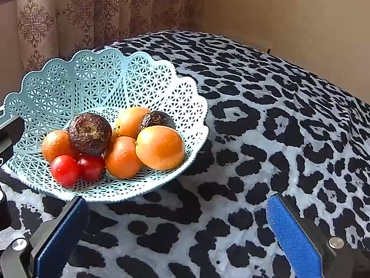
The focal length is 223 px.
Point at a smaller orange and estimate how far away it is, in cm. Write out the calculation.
Location: (122, 157)
Edge pixels: (115, 138), (128, 178)
Span in pixels = √((128 − 115)² + (178 − 138)²) = 42 px
Actual span ≈ 3.9 cm
Distance from the camera = focal length × actual span / span in pixels = 223 × 3.9 / 42 = 20.7 cm
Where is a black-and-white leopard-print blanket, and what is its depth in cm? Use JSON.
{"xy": [270, 119], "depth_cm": 30.3}
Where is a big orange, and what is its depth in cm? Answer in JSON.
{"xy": [160, 148], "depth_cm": 17.8}
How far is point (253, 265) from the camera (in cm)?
15.8
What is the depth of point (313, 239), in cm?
6.7
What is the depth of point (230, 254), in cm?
16.6
